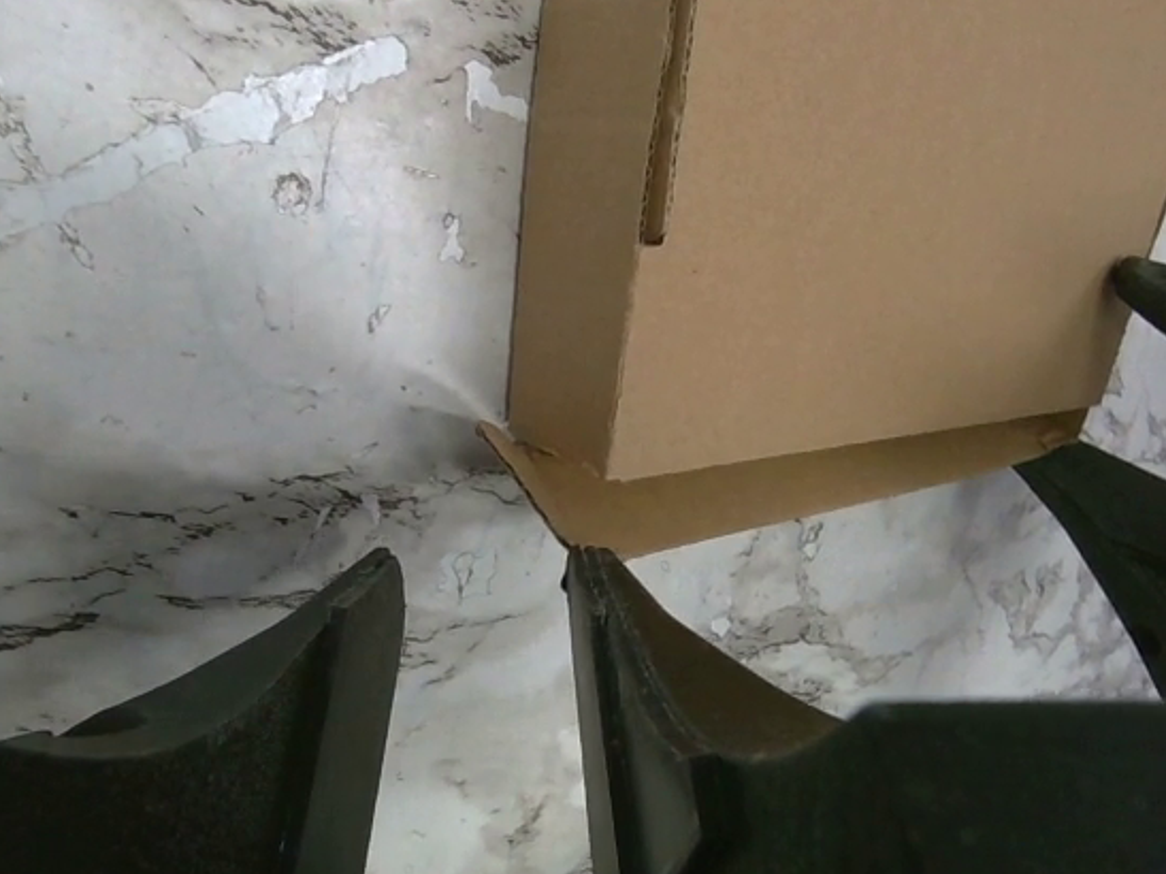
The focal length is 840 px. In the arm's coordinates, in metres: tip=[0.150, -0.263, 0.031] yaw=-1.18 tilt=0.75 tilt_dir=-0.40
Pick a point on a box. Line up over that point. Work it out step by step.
Box: at (843, 173)
Where the gripper would land: (427, 520)
Error right in the image ≈ 0.070 m
Error up in the image ≈ 0.065 m
Image right, in the arm's axes = (cos(yaw), sin(yaw)) = (cos(-1.18), sin(-1.18)) = (0.381, -0.925)
Image up, in the arm's axes = (-sin(yaw), cos(yaw)) = (0.925, 0.381)
Move = error right * image right + error up * image up = 0.070 * (0.381, -0.925) + 0.065 * (0.925, 0.381) = (0.087, -0.040) m
Goal = tip + move = (0.150, -0.263) + (0.087, -0.040) = (0.237, -0.303) m
Length of the move = sqrt(0.087^2 + (-0.040)^2) = 0.096 m
Lined up already (within 0.02 m)? 0.096 >= 0.02, so no
